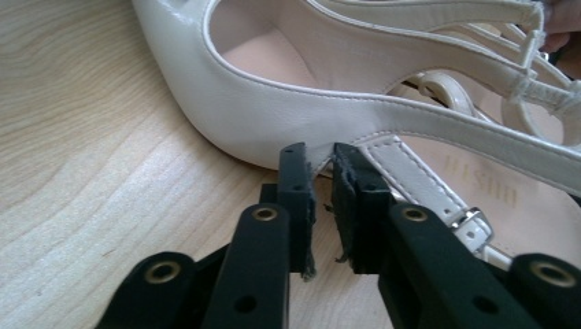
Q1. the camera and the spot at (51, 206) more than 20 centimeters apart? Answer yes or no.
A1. no

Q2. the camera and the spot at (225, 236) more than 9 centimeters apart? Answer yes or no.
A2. yes

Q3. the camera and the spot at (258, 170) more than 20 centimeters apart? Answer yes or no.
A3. no

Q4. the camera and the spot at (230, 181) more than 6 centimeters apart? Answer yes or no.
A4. yes

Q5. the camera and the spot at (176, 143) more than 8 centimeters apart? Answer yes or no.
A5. yes

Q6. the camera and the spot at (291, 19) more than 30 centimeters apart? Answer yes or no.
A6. no

